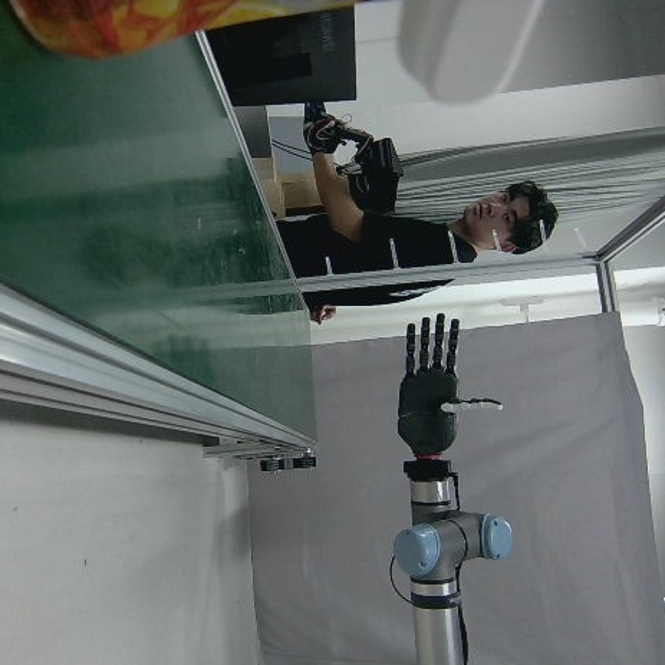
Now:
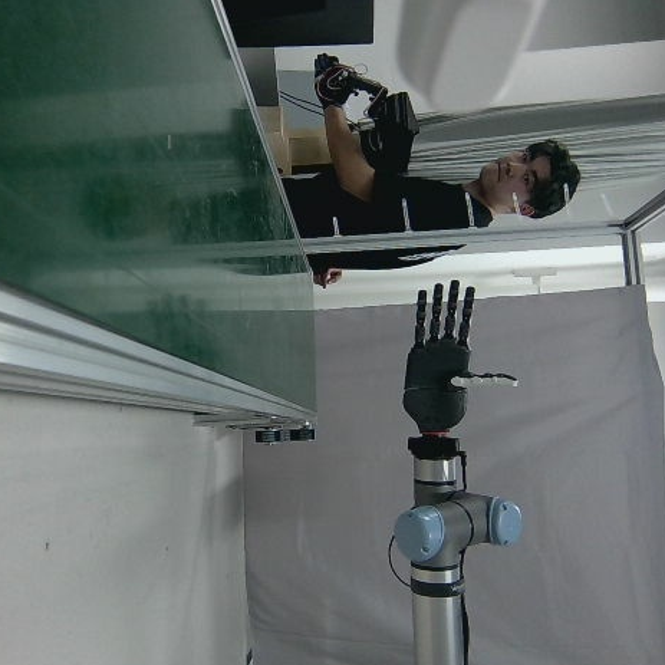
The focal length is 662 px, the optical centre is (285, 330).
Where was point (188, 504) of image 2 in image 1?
[201, 530]
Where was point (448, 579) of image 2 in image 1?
[446, 592]
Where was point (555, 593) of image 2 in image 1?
[550, 608]
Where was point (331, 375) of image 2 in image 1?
[329, 406]
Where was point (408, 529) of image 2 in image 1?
[406, 545]
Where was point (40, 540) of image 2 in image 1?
[80, 557]
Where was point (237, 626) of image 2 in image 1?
[248, 651]
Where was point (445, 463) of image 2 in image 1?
[439, 484]
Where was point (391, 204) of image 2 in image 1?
[379, 243]
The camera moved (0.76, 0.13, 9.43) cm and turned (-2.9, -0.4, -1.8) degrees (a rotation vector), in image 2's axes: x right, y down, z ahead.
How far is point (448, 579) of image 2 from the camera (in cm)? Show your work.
Same point in image 1: (446, 592)
Lens distortion: small
With the camera's turn undone = (446, 592) rotated by (2.9, 0.4, 1.8) degrees = (440, 559)
Parallax in y = 559 - 579 = -20 px
Pixels from centre = 559 - 330 = 229 px
Depth = (focal length * move down - pixels from centre * move ahead) / parallax = (662 * 0.13 - 229 * 9.43) / (-20) = (86.06 - 2159.47) / (-20) = -2073.41 / (-20) = 103.7 cm
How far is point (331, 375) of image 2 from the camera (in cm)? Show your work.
Same point in image 1: (329, 406)
Lens distortion: small
With the camera's turn undone = (329, 406) rotated by (2.9, 0.4, 1.8) degrees = (332, 374)
Parallax in x = 332 - 331 = 1 px, too small to triangulate
Depth ~ 154.6 cm
